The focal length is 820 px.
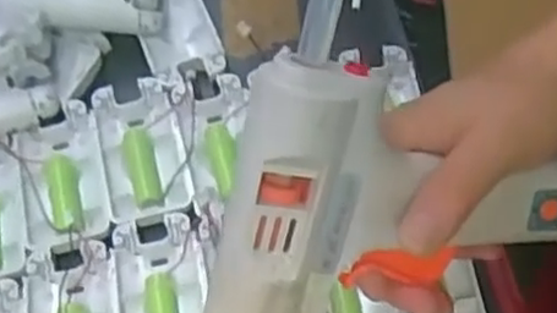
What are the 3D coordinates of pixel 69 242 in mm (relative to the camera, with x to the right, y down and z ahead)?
(-111, 47, 451)

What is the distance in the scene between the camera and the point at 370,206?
33.0cm

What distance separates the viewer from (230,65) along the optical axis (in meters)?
0.530

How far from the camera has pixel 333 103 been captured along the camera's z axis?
0.990 feet

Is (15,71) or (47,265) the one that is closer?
(47,265)

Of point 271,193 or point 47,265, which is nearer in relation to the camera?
point 271,193

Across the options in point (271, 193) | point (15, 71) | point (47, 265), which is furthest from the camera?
point (15, 71)

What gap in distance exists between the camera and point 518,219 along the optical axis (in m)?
0.349

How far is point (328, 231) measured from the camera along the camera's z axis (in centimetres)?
32.8

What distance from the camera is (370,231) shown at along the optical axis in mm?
335

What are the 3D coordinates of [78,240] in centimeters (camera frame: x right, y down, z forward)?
(-10.5, 4.5, 44.8)

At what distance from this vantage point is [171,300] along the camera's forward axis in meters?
0.427

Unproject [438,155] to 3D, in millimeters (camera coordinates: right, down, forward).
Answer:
(67, 0, 339)

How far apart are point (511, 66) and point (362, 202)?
0.283ft

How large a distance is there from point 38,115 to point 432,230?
10.95 inches

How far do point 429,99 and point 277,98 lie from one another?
0.081 metres

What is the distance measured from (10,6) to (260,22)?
153mm

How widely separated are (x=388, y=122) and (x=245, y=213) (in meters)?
0.075

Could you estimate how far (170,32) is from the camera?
1.866 ft

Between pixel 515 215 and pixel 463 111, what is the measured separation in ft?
0.175

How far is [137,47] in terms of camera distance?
1.777 feet

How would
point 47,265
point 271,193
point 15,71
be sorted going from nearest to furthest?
1. point 271,193
2. point 47,265
3. point 15,71
